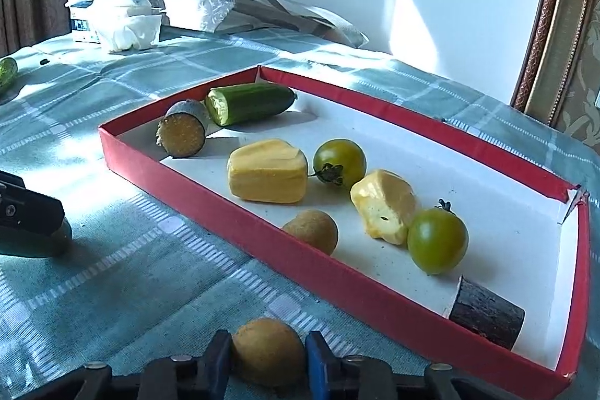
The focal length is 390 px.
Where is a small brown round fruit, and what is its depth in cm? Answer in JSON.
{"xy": [269, 352], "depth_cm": 13.0}
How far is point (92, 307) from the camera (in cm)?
18.2
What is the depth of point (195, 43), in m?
0.529
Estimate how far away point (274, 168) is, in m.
0.230
